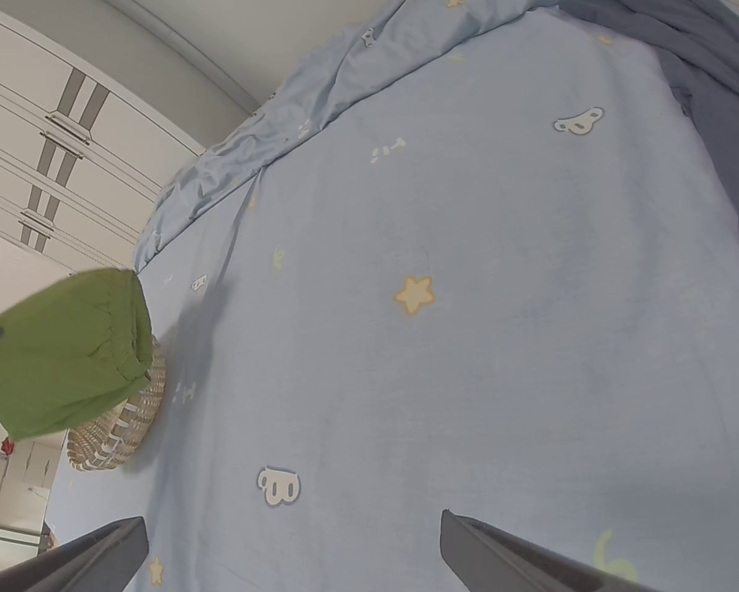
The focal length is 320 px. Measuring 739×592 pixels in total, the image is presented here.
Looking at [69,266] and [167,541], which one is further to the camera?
[69,266]

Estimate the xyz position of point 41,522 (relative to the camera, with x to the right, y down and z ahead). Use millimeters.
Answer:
(-3006, 2026, 1431)

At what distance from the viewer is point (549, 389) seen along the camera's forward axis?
18.1 cm

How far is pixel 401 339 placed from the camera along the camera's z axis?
255 mm

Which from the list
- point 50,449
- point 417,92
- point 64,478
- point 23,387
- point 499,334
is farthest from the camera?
point 50,449

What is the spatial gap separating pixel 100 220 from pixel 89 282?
159.2cm

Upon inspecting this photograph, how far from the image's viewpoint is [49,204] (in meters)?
1.221

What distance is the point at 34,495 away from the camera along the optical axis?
4.802 ft

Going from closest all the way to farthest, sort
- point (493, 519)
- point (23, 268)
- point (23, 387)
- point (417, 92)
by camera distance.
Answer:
point (493, 519)
point (23, 387)
point (417, 92)
point (23, 268)

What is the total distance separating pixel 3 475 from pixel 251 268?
3433 mm

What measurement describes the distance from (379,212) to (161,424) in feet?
1.364

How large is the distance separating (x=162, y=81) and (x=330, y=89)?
3.447 ft

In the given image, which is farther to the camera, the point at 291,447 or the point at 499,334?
the point at 291,447

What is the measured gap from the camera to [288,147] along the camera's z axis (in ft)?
2.074

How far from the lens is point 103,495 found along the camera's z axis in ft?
1.211

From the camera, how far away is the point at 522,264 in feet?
0.777

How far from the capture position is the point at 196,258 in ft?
2.087

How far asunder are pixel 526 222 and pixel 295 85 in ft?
2.241

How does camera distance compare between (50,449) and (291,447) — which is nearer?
(291,447)

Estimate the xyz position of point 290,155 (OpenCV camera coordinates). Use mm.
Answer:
(-145, -286, 619)

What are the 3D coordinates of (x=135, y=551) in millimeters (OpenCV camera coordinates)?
(-61, 69, 53)

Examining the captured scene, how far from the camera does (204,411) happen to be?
335 mm

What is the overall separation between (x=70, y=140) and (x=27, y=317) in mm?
1350
